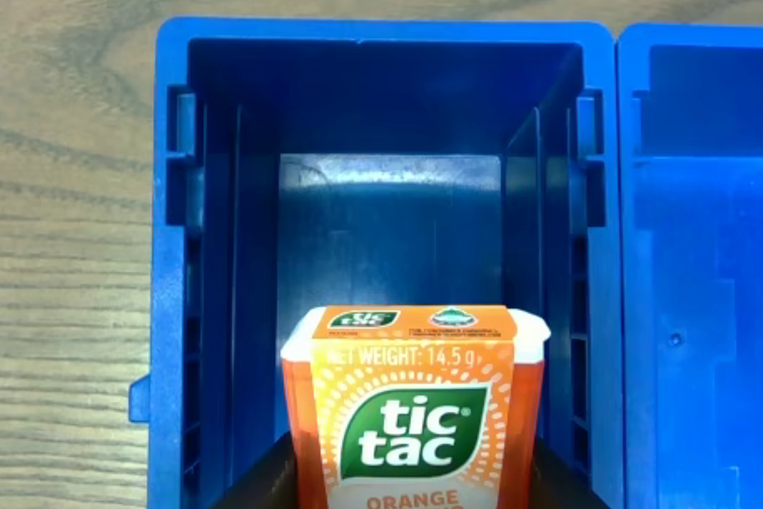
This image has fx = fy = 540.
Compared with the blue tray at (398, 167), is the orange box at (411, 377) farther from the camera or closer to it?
closer

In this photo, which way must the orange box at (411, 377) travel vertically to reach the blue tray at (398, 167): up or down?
up

